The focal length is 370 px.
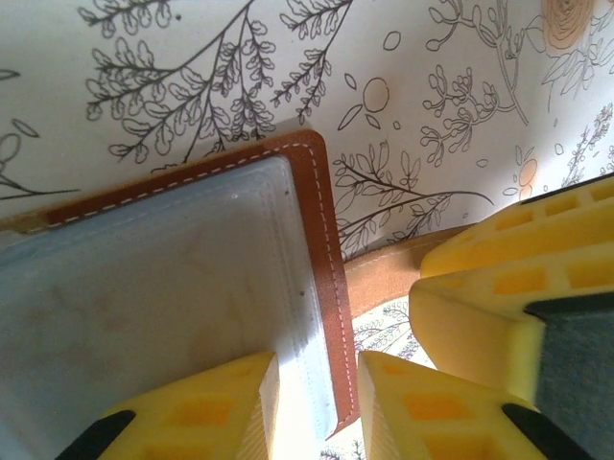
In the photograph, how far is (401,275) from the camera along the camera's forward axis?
0.128m

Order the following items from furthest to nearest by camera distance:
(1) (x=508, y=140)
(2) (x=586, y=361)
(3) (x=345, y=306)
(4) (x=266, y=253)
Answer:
(1) (x=508, y=140) > (3) (x=345, y=306) > (4) (x=266, y=253) > (2) (x=586, y=361)

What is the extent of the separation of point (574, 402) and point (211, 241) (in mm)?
73

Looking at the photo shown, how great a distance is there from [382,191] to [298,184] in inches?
1.27

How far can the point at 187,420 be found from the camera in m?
0.069

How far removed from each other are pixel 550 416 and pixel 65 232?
0.092 m

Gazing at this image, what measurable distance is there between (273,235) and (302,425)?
0.065m

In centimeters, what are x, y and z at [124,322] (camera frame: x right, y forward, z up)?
(-3.7, 7.3, -1.8)

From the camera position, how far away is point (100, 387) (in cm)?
7.5

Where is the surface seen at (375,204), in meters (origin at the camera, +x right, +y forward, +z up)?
(0.019, 0.111, 0.008)

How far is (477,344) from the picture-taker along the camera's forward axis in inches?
2.89

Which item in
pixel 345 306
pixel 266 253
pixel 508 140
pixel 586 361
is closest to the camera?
pixel 586 361

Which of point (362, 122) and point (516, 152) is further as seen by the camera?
point (516, 152)

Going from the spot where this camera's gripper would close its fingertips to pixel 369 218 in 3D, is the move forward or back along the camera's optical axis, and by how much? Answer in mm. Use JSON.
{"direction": "forward", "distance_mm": 18}

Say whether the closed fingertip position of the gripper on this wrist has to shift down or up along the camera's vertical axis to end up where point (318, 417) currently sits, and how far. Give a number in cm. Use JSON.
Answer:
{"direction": "down", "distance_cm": 2.5}

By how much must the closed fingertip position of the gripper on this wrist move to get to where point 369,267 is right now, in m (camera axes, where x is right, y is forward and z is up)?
(0.017, 0.023, 0.023)

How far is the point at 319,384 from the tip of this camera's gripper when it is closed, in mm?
23

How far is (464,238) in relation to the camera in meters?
0.110

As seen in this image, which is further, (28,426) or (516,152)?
(516,152)

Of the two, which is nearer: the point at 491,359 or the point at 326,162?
the point at 491,359

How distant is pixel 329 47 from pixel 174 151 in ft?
0.141

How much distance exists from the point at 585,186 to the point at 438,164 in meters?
0.040

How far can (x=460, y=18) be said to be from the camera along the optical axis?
10.6cm

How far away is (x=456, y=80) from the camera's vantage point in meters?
0.113

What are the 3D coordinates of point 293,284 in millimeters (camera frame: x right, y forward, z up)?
(-4, 94, -13)

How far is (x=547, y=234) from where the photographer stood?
9.4cm

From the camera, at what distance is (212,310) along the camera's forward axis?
83mm
